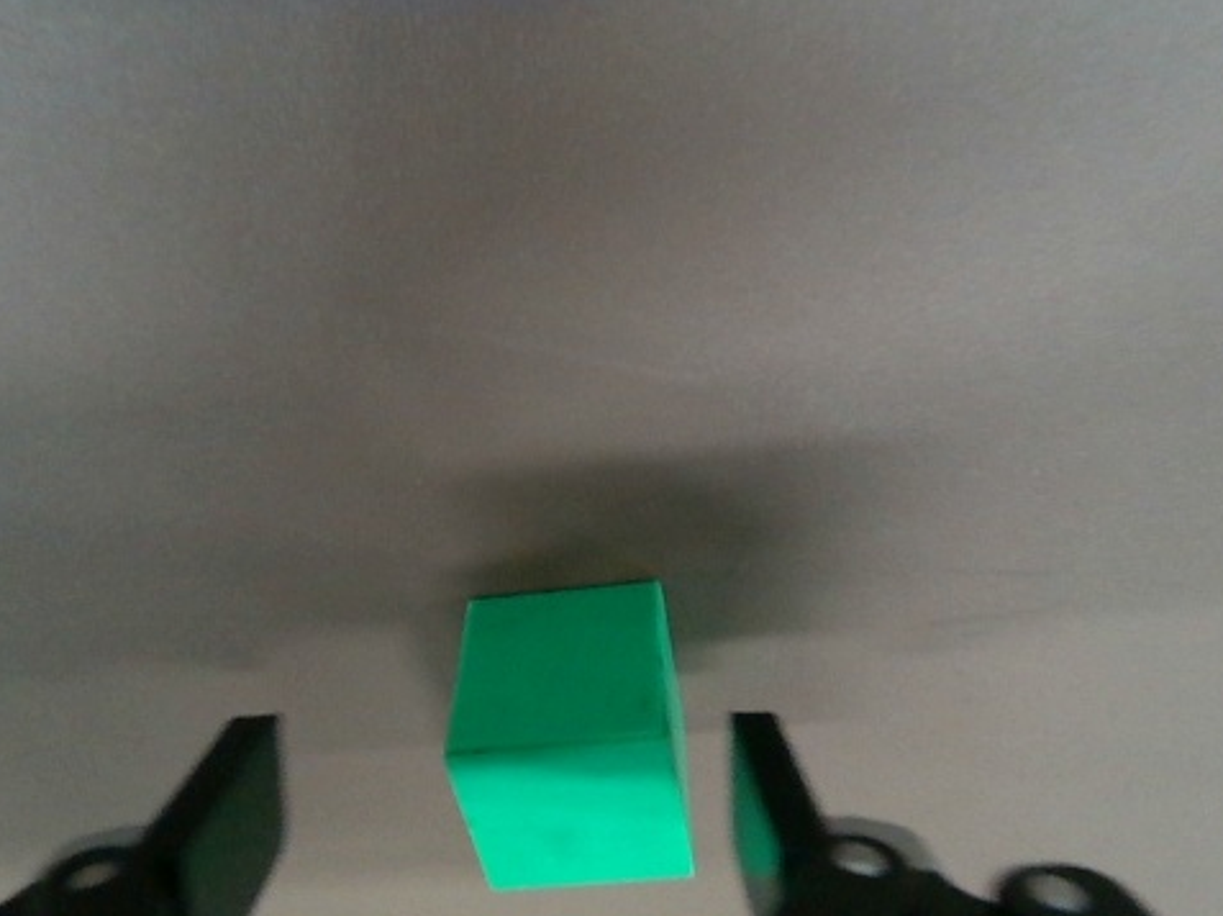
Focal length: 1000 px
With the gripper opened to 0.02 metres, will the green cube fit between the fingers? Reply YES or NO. NO
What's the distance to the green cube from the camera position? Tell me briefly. Looks like 0.148 metres.
